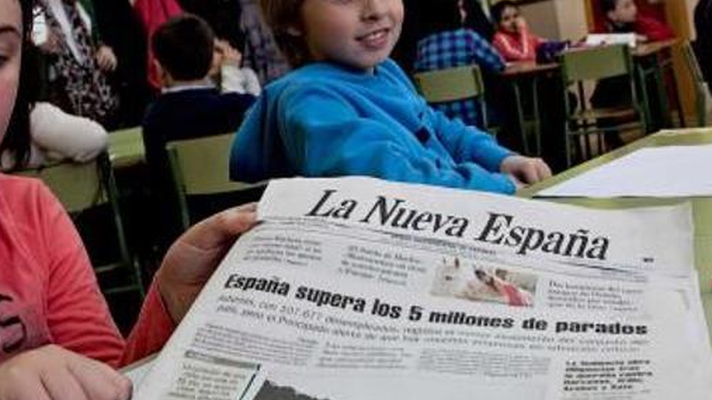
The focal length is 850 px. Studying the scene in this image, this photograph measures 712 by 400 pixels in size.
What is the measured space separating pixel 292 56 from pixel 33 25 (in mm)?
648

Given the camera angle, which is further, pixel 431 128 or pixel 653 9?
pixel 653 9

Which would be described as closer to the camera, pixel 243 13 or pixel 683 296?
pixel 683 296

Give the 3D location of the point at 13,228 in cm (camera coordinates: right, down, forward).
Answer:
(-31, 3, 76)

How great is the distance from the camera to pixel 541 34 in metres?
5.47

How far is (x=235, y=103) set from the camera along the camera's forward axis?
253 cm

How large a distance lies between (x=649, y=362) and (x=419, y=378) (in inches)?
4.5

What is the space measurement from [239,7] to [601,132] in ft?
6.82

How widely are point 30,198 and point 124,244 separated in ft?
5.41

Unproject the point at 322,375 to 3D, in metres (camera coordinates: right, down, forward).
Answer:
(-0.02, 0.09, 0.45)

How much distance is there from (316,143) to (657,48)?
366 centimetres

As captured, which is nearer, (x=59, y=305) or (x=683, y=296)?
(x=683, y=296)

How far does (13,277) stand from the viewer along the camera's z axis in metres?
0.73

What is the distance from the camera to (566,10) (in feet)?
17.7

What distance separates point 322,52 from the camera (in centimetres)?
133

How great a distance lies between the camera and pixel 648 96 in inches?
176

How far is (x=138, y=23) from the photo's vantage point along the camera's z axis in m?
4.38

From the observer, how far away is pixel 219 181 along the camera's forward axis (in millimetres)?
2265

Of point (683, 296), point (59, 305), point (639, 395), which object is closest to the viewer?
point (639, 395)

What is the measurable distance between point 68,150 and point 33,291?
161 centimetres

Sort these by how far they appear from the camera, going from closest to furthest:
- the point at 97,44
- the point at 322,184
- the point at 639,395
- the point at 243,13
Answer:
the point at 639,395 < the point at 322,184 < the point at 97,44 < the point at 243,13

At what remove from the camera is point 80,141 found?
2.25m

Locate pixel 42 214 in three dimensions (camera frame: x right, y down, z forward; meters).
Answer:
(-0.30, 0.01, 0.80)
